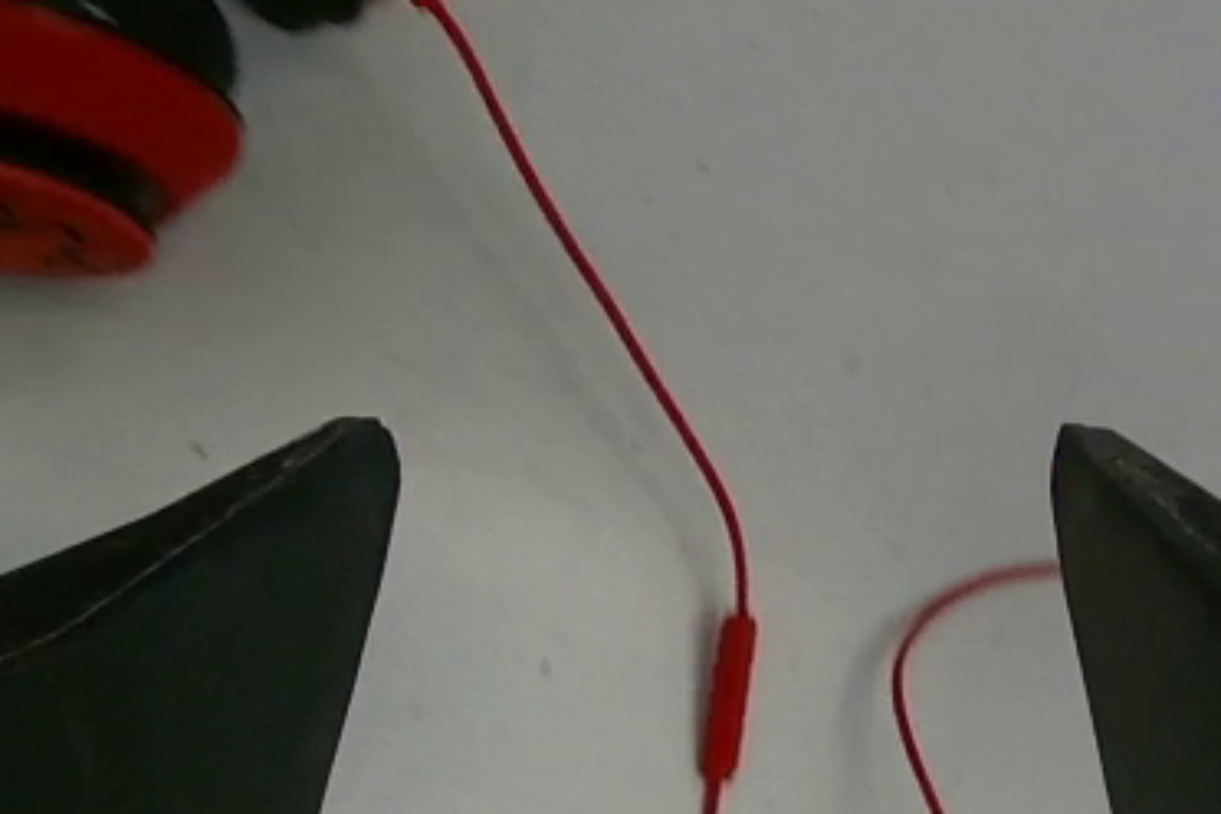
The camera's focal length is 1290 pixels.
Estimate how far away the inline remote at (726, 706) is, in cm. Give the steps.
Real span ≈ 4.1 cm
Opposite edges: (718, 780), (738, 614)
Span in pixels = √((738 - 718)² + (780 - 614)²) = 167 px
Depth = focal length × real span / span in pixels = 1290 × 4.1 / 167 = 31.7 cm
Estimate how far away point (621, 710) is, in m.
0.319
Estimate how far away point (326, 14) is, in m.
0.285
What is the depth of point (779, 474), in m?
0.349
